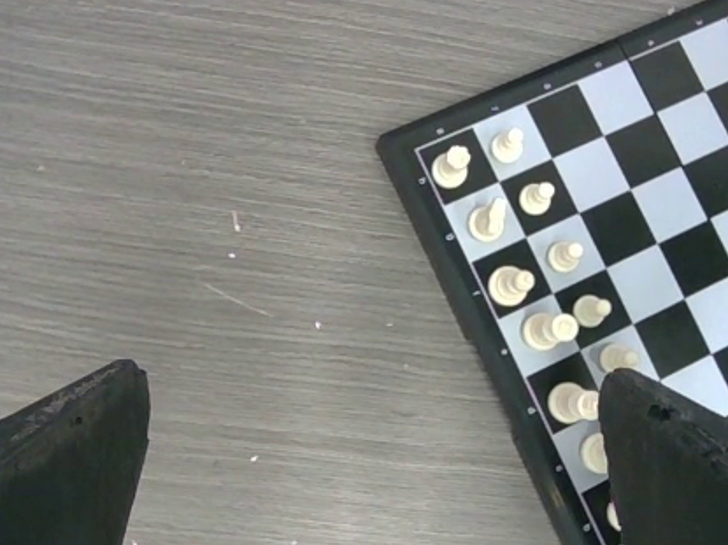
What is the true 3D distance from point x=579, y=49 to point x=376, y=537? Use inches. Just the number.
11.1
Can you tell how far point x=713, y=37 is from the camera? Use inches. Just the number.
16.1
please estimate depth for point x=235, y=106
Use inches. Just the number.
15.7
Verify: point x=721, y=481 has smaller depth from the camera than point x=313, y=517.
Yes
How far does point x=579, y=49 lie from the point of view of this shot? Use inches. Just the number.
16.5
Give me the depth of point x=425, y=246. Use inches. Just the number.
15.2
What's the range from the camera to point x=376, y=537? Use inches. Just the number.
14.7
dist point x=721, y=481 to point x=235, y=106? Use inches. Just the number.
13.6
